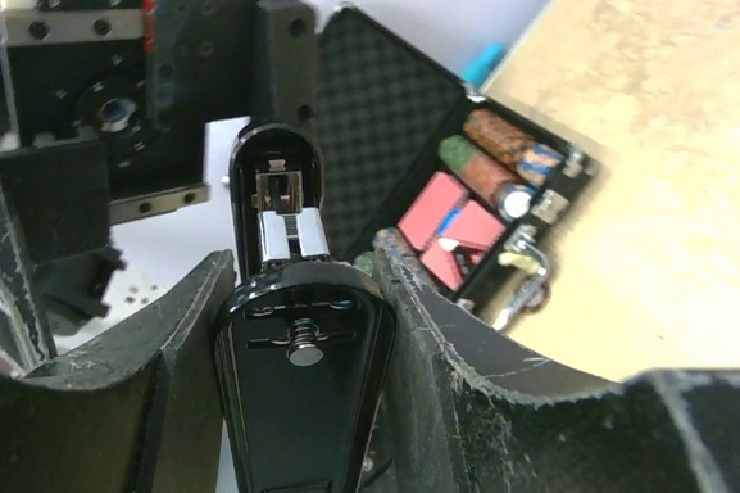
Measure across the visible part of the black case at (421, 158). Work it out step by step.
Real span: about 25.2 cm
Edges: (363, 252), (465, 90)
Span in the image = sqrt((465 - 363)^2 + (252 - 90)^2) = 191 px
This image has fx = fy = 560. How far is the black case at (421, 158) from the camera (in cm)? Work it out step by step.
Depth = focal length * real span / span in the image = 560 * 25.2 / 191 = 73.9 cm
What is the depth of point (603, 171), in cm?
52.7
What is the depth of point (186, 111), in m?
0.216
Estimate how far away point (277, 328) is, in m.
0.110
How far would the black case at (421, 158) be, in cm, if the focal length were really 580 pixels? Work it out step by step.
Depth = focal length * real span / span in the image = 580 * 25.2 / 191 = 76.5 cm
